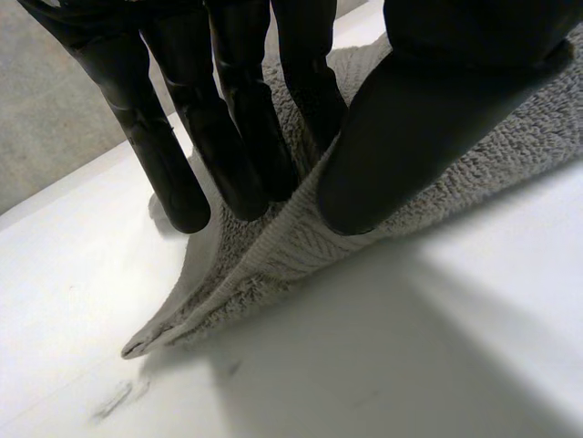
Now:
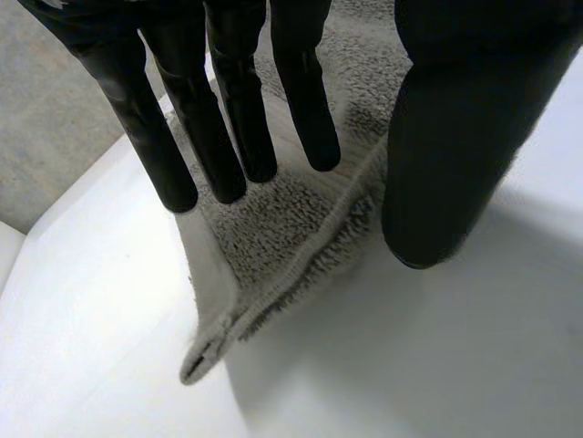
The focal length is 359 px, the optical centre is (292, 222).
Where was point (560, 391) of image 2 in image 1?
out of view
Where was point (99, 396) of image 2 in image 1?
out of view
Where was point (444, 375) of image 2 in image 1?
out of view
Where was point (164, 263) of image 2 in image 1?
[102, 307]
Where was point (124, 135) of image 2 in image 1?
[118, 146]
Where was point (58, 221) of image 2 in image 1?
[21, 221]
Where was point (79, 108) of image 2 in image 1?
[77, 112]
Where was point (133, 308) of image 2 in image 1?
[54, 352]
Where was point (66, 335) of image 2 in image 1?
out of view
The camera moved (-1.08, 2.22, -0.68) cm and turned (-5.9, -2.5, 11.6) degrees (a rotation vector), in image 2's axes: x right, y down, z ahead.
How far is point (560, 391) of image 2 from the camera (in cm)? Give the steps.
Match in image 1: out of view, so can't triangulate
Estimated depth ≈ 8.1 cm
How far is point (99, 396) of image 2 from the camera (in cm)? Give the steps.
Match in image 1: out of view, so can't triangulate
Estimated depth ≈ 17.8 cm
